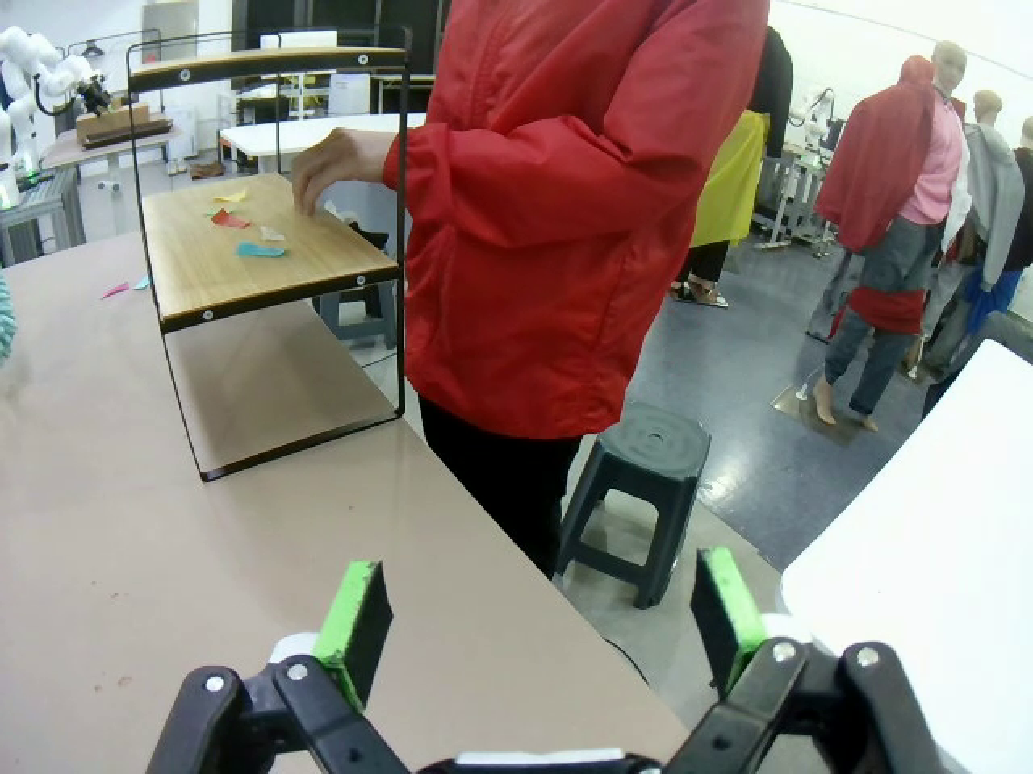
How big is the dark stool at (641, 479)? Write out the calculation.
True size: about 42.0 cm
Edge pixels: (608, 572), (666, 412)
Apparent size = sqrt((666 - 608)^2 + (572 - 412)^2) = 170 px
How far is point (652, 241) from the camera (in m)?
0.555
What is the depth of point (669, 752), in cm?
31.6
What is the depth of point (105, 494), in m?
0.429
